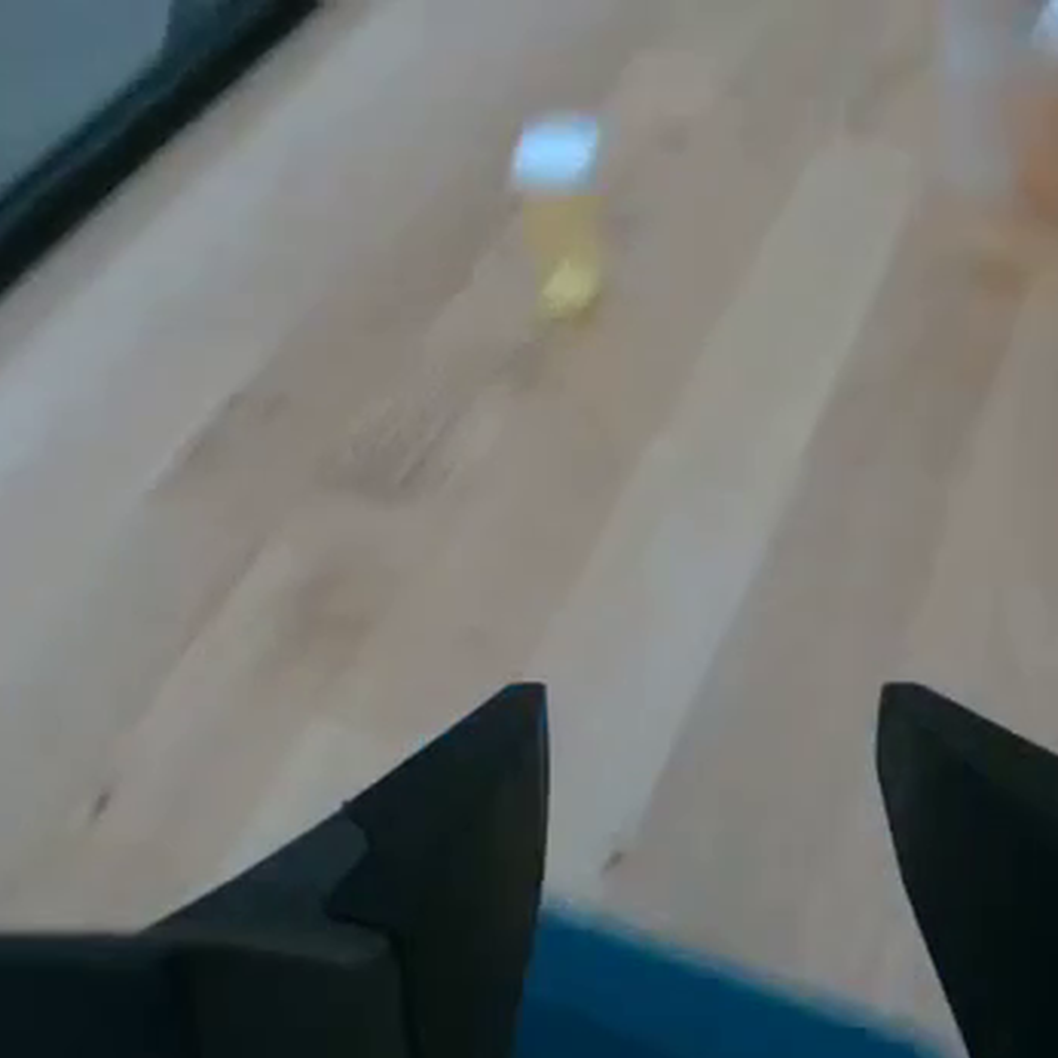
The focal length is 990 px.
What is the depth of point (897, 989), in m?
0.230
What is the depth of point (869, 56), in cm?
42.8
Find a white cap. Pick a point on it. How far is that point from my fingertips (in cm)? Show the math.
Where the fingertips would meet: at (720, 735), depth ≈ 11.0 cm
White cap: at (554, 154), depth ≈ 30.3 cm
Ahead = object depth − fingertip depth = 30.3 − 11.0 = 19.3 cm
Right of the fingertips ≈ -3.3 cm
Down from the fingertips ≈ -14.4 cm
Total distance = √(ahead² + right² + down²) = √(19.3² + (-3.3)² + (-14.4)²) = 24.3 cm
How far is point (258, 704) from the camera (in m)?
0.275
